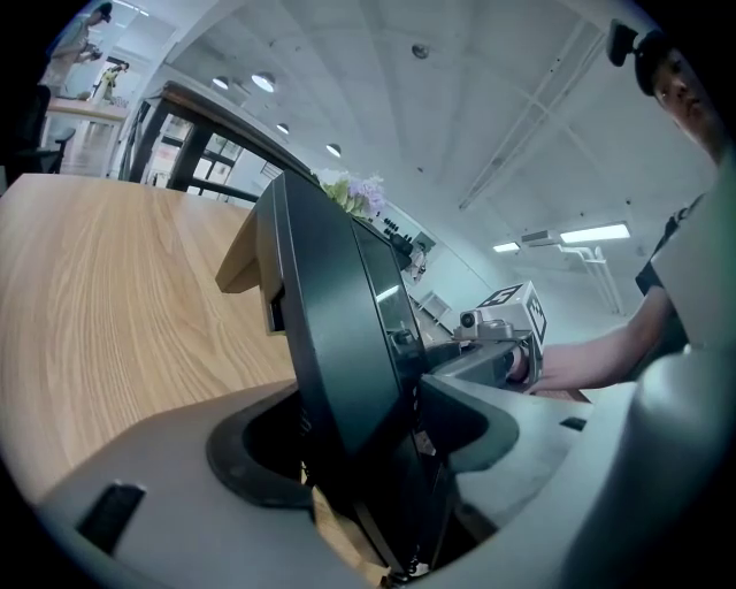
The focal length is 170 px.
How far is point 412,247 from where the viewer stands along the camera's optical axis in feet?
7.25

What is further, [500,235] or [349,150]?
[349,150]

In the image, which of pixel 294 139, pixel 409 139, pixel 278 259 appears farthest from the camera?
pixel 294 139

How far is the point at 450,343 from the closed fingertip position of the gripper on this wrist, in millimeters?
124

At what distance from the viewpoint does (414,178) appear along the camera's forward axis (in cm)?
459.9

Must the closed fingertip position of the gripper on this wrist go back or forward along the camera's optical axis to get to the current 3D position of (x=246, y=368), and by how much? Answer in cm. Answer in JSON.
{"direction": "forward", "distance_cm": 5.7}

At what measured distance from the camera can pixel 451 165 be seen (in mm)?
3180

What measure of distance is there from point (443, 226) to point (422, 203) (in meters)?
0.94

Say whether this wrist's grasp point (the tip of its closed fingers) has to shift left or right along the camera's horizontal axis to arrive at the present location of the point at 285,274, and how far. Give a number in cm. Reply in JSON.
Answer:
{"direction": "left", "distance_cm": 4.4}

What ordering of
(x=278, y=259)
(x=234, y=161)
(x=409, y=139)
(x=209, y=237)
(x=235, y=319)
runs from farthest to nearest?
1. (x=234, y=161)
2. (x=409, y=139)
3. (x=209, y=237)
4. (x=235, y=319)
5. (x=278, y=259)

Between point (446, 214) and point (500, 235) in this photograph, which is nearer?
point (500, 235)

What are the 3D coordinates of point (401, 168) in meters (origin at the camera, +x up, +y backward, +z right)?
(3.832, -4.532, 1.046)

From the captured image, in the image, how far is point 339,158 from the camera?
469.7cm

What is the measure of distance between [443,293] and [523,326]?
537.5 cm

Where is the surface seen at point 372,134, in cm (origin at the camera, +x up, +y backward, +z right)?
(439.9, -373.8, 12.8)

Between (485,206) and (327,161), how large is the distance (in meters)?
4.86

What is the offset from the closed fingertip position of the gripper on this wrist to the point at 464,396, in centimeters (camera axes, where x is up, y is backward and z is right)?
(0.0, 3.3, 4.3)

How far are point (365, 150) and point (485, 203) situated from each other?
3.86 metres

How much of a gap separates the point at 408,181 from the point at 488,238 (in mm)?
2985

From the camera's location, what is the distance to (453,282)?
4.96 meters

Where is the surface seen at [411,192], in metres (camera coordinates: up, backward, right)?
(3.110, -4.752, 1.329)

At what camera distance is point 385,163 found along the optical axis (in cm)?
457.3

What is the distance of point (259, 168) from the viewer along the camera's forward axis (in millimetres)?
3989

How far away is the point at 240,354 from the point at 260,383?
4.3cm

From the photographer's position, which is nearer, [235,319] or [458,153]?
[235,319]

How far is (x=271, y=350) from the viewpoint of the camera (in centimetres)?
21.1

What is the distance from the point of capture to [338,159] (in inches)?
184.55
